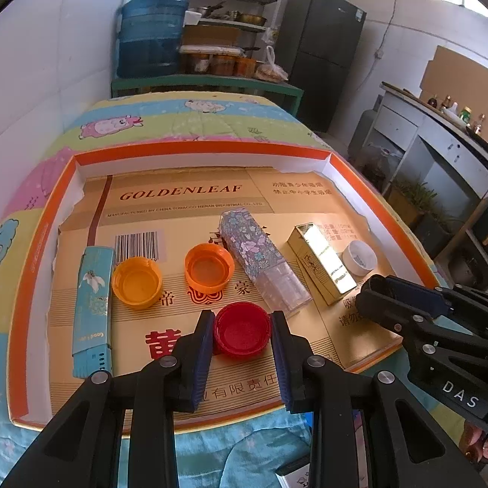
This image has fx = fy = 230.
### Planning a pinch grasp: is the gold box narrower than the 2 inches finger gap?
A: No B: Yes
B

